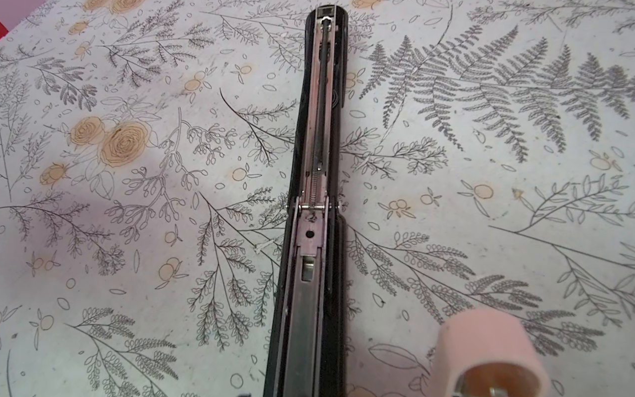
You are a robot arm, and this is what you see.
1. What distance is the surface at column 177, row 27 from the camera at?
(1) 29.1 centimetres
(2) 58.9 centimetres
1
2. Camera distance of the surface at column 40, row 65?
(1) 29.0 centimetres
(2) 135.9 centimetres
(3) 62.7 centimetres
1
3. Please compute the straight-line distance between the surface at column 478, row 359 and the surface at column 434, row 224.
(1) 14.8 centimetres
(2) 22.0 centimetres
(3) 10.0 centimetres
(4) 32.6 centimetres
3
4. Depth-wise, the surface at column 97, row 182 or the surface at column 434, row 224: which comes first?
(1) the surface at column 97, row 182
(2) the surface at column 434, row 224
2
